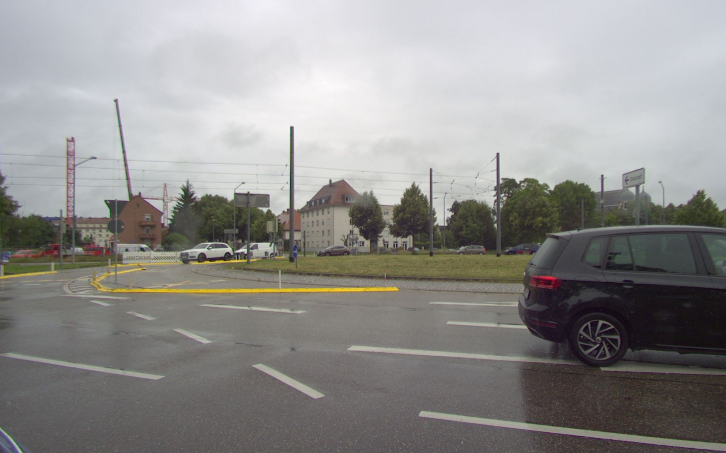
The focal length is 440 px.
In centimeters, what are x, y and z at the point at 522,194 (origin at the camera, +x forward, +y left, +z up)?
(7348, -2689, 531)

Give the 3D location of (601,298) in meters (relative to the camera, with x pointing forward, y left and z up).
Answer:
(4.66, -2.58, -0.75)

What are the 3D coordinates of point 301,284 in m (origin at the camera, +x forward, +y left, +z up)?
(13.85, 1.93, -1.80)

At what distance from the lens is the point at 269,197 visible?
2559 cm

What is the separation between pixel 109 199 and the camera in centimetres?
1811

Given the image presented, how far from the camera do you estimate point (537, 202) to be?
69347mm

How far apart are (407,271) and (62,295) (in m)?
10.7

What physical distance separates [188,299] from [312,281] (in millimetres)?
4233

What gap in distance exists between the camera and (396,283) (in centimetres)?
1278

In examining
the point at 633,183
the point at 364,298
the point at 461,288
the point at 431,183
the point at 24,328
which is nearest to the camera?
the point at 24,328

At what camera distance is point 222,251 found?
3888 cm

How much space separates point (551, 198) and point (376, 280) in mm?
69960

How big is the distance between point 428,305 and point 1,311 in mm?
9569

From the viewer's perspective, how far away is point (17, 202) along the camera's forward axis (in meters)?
47.8

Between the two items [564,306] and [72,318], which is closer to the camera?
[564,306]

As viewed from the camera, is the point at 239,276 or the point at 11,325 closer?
the point at 11,325

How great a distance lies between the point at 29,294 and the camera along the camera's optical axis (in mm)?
13855

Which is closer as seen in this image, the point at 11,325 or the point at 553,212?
the point at 11,325

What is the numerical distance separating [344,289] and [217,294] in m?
3.61

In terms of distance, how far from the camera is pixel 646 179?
12.6m

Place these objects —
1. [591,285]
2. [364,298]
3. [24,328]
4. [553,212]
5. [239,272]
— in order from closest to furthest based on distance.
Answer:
[591,285] < [24,328] < [364,298] < [239,272] < [553,212]

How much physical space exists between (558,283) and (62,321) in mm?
8596

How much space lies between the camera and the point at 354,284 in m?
13.4
